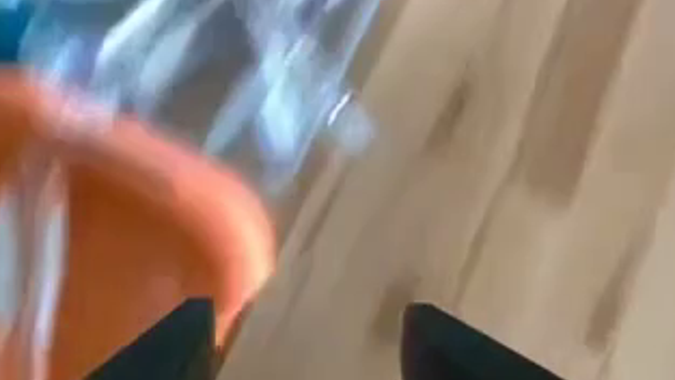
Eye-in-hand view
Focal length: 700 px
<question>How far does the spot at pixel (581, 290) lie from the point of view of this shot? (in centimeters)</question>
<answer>39.4</answer>
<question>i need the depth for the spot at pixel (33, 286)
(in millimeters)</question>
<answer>280</answer>
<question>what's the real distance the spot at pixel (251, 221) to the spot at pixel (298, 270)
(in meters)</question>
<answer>0.087</answer>
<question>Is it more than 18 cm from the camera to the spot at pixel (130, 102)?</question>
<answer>yes</answer>
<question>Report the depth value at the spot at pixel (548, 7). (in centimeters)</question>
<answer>45.3</answer>
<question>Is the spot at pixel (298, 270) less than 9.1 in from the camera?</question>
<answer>no</answer>
